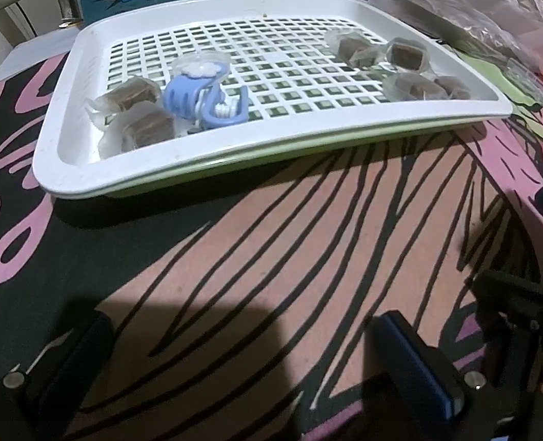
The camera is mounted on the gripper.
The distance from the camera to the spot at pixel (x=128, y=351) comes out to 4 inches.
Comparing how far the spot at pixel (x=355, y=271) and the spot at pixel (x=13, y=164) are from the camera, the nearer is the spot at pixel (x=355, y=271).
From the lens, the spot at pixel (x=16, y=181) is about 6 inches away.
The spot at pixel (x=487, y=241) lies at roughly 6 inches from the camera.
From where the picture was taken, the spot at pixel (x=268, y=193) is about 6 inches away.
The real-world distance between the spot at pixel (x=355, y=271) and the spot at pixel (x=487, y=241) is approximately 3 inches.
